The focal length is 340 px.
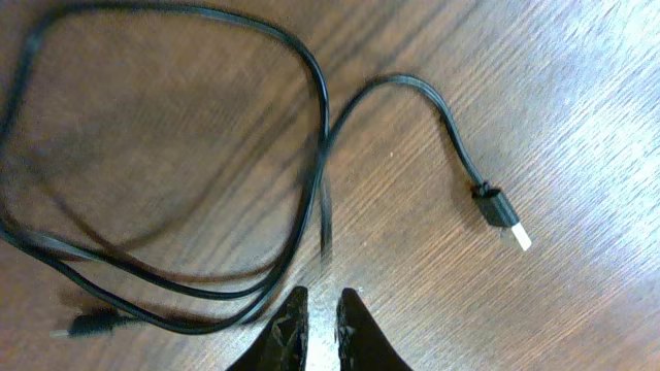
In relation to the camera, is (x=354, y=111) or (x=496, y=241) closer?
(x=354, y=111)

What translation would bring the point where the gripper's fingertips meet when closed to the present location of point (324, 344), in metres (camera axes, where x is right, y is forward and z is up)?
(-0.002, 0.077, -0.048)

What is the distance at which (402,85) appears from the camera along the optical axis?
0.419ft

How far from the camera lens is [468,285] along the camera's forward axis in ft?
0.552

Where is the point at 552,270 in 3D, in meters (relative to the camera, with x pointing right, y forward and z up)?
(0.114, 0.171, -0.043)

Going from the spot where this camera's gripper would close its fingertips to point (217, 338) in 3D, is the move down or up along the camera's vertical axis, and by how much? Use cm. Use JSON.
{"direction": "down", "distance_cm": 4.1}

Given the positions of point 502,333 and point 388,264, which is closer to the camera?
point 388,264

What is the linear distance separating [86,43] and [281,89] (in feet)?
0.216

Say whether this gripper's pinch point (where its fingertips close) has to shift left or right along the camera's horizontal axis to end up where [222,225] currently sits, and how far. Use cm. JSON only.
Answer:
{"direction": "left", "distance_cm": 4.5}

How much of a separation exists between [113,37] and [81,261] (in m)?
0.093

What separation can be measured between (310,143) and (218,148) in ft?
0.118

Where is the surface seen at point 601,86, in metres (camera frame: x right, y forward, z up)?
(0.112, 0.137, 0.041)

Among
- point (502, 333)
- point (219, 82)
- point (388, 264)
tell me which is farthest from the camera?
point (502, 333)

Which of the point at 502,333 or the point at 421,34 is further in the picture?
the point at 502,333

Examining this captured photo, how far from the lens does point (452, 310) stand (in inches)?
6.83

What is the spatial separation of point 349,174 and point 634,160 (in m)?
0.132

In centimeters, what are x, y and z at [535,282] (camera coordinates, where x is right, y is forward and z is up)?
(10.7, 17.3, -5.0)

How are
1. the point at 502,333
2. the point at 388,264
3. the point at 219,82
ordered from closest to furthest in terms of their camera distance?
the point at 219,82 → the point at 388,264 → the point at 502,333

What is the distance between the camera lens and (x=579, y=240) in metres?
0.165

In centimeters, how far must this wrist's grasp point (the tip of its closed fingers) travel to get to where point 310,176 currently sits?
5.7

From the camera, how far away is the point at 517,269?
6.62 inches

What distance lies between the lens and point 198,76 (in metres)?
0.119

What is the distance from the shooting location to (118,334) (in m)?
0.156

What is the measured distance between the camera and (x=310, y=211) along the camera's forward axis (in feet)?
0.470

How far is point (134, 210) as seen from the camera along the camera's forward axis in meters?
0.134

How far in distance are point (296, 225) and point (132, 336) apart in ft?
0.319

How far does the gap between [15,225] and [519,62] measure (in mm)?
208
